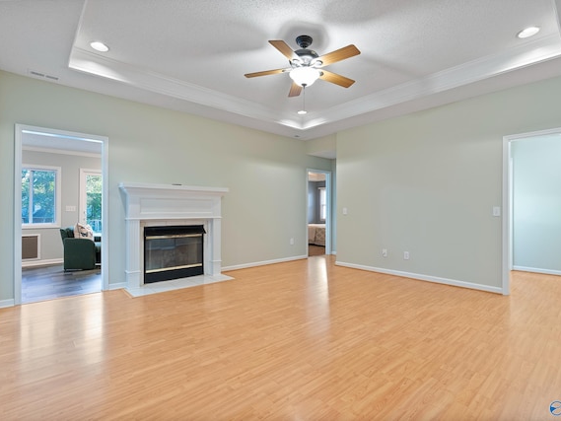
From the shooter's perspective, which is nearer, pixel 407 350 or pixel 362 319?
pixel 407 350

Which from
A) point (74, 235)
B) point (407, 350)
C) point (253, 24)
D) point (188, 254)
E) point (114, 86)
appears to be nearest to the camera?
point (407, 350)

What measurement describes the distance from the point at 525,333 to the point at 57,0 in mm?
4979

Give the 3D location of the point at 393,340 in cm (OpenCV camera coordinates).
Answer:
(102, 116, 262)

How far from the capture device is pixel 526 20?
279 centimetres

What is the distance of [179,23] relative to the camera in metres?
2.95

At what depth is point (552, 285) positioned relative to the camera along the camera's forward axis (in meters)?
4.34

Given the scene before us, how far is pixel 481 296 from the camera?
3888 mm

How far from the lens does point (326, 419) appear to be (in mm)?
1663

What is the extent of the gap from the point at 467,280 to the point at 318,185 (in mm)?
8143

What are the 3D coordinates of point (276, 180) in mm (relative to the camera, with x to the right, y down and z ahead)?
(-77, -644, 6491)

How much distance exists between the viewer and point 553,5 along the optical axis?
8.05 ft

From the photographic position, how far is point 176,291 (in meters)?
4.29

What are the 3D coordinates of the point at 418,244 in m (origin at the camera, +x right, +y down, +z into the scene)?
(2.30, 0.56, 4.87)

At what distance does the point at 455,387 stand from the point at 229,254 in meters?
4.34

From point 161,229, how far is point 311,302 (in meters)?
2.63

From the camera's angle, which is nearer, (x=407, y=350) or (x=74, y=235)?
(x=407, y=350)

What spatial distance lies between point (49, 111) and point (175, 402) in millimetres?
3961

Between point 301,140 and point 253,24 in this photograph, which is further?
point 301,140

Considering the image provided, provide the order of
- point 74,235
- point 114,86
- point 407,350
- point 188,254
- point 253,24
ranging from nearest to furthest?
point 407,350 → point 253,24 → point 114,86 → point 188,254 → point 74,235

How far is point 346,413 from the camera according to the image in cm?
171

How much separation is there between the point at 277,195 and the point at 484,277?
13.1 feet

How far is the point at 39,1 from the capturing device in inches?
97.6
